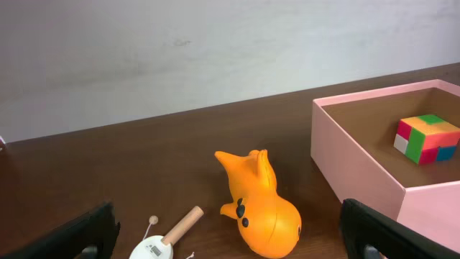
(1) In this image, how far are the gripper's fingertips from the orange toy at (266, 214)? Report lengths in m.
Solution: 0.141
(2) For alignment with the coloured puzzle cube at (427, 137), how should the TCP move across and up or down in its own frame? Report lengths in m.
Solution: 0.260 right / 0.072 down
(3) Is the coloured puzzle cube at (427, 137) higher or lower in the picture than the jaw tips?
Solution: higher
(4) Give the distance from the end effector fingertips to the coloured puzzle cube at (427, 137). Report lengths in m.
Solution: 0.336
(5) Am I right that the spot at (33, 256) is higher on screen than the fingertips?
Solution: no
